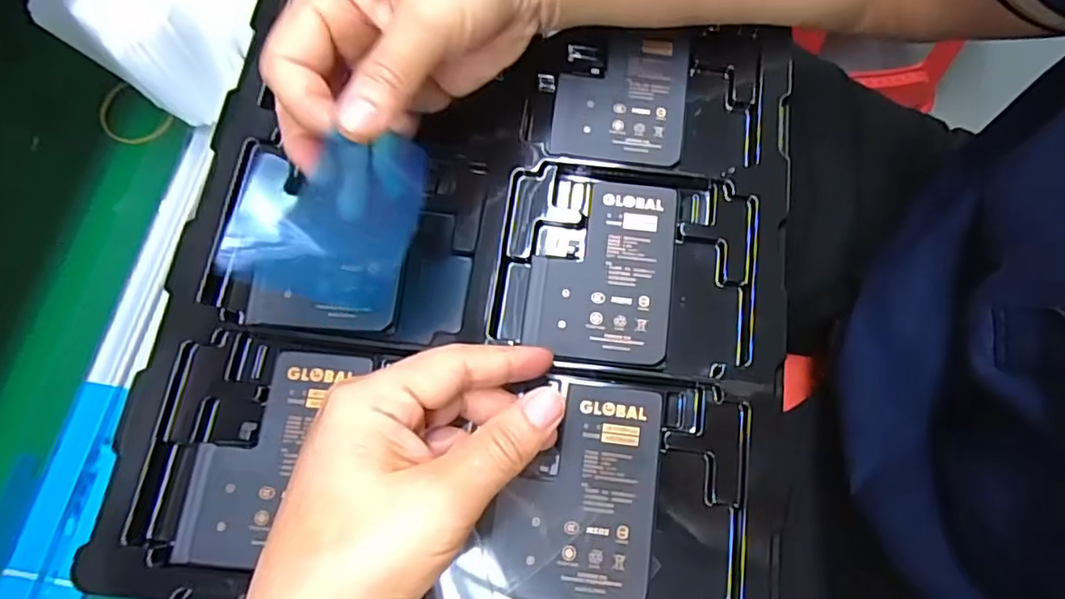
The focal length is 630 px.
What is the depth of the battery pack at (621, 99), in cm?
32.7
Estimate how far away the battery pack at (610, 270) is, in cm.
30.0
